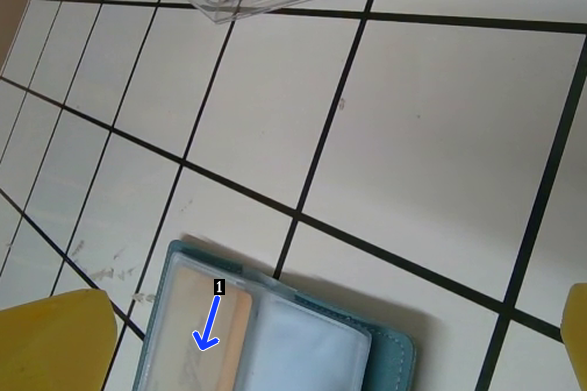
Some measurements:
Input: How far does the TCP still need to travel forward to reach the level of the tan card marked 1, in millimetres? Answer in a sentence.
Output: Along where the gripper points, the separation between its tips and the tan card marked 1 is 79 mm.
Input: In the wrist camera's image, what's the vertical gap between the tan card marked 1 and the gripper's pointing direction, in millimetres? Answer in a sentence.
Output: Relative to where the jaws point in the wrist view, the tan card marked 1 is 107 mm down.
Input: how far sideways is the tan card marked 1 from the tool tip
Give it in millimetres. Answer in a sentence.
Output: The left/right gap between the gripper fingers and the tan card marked 1 measures 60 mm to the left.
